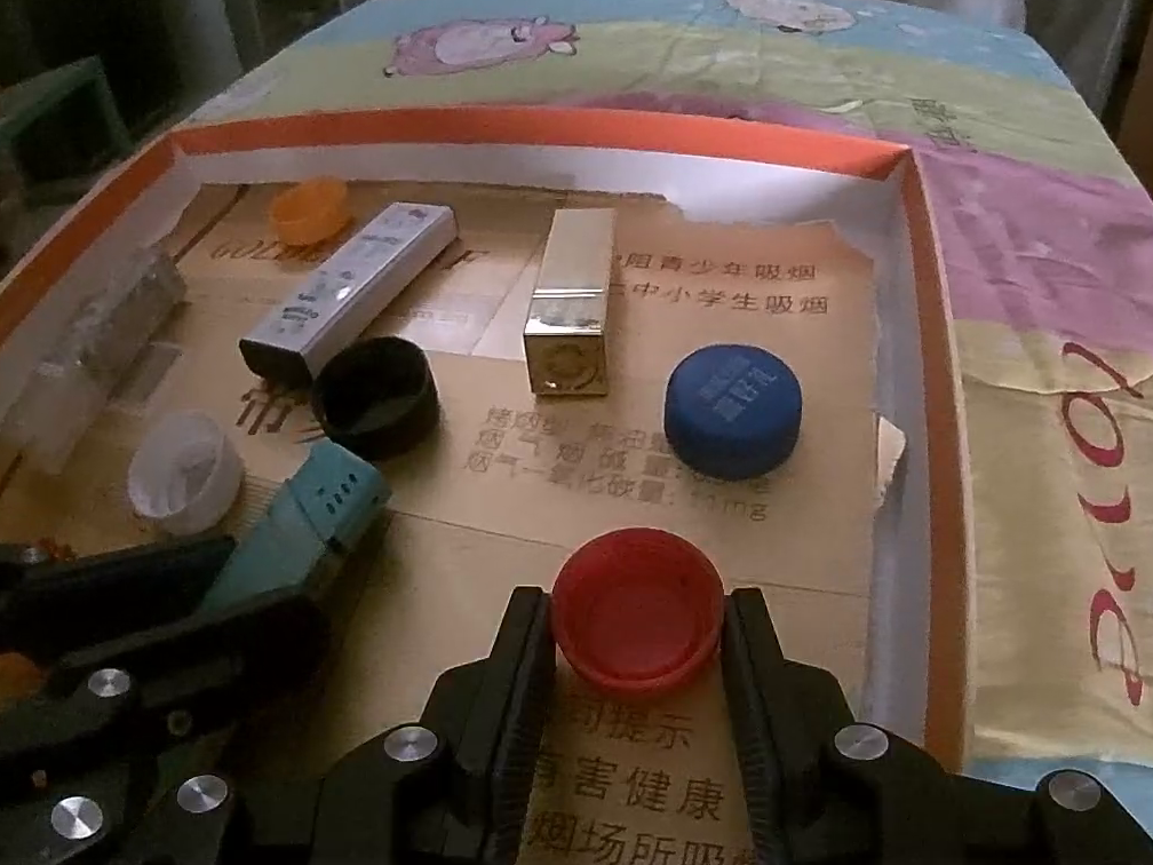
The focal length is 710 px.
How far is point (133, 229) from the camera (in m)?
0.230
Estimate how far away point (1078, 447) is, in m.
0.161
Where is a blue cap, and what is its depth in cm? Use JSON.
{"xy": [731, 406], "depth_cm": 14.6}
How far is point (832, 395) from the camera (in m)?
0.167
